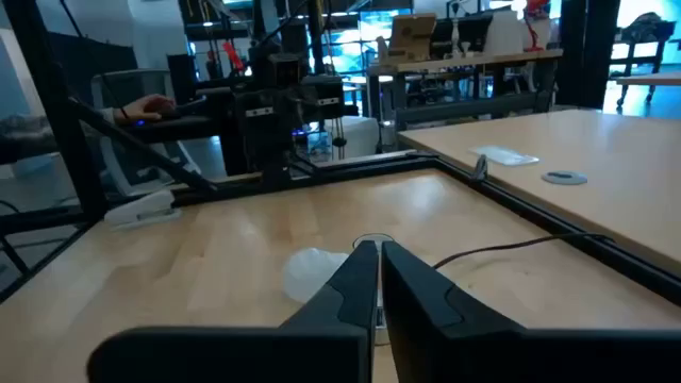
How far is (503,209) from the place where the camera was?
0.556m

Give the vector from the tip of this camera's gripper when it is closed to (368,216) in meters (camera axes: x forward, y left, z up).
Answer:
(0.472, -0.033, -0.020)

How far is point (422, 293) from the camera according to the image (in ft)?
0.231

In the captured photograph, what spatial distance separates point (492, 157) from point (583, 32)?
193.28 inches

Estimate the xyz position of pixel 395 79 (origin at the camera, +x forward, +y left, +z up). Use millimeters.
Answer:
(2297, -350, 760)

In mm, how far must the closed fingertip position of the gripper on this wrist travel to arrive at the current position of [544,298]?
322

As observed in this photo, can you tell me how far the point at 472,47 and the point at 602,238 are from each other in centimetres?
232.5

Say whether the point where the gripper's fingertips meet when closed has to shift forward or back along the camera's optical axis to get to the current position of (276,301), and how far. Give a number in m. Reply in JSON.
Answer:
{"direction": "forward", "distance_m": 0.278}

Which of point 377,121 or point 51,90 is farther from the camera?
point 377,121

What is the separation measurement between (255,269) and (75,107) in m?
0.481

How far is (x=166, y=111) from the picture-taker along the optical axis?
1077 millimetres

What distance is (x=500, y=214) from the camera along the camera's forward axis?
0.536 meters

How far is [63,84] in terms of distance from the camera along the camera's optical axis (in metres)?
0.606

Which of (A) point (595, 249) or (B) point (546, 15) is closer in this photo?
(A) point (595, 249)

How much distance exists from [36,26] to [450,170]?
797 mm

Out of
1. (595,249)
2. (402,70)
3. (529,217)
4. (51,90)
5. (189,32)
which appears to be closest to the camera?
(595,249)

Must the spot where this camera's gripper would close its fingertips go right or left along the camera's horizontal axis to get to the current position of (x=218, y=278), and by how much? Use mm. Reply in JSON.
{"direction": "left", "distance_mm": 171}

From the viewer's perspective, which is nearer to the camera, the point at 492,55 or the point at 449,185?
the point at 449,185

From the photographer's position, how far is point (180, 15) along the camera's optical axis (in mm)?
4520

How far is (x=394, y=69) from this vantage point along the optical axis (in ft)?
7.100

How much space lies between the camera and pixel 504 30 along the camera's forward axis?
2308 mm

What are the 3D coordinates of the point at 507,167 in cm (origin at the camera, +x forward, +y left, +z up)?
(75.3, -36.0, 5.6)

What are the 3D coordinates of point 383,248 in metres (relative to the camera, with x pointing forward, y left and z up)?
(0.098, -0.012, -0.016)

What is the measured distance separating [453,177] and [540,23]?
90.65 inches

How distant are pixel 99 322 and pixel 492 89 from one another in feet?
9.479

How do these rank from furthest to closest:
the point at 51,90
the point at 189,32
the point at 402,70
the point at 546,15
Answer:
the point at 189,32, the point at 546,15, the point at 402,70, the point at 51,90

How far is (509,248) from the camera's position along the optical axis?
44.2cm
